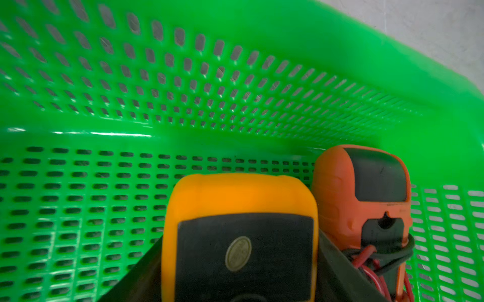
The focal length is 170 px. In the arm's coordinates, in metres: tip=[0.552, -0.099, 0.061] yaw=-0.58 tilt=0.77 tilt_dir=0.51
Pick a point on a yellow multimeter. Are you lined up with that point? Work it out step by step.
Yellow multimeter: at (241, 235)
Going straight down, the gripper lands at: (241, 239)
Gap right in the picture ≈ -0.013 m
Gap up in the picture ≈ 0.011 m
Picture right, in the arm's axes = (cos(yaw), sin(yaw)) = (cos(-0.58), sin(-0.58)) = (0.836, -0.548)
Picture up, in the arm's axes = (-sin(yaw), cos(yaw)) = (0.548, 0.836)
Move = gap right × picture right + gap up × picture up = -0.013 × (0.836, -0.548) + 0.011 × (0.548, 0.836) = (-0.005, 0.016) m
Target = tip + move = (0.552, -0.099) + (-0.005, 0.016) = (0.547, -0.083) m
Length of the move = √((-0.005)² + 0.016²) = 0.017 m
Lined up (within 0.02 m)? 0.017 < 0.02, so yes
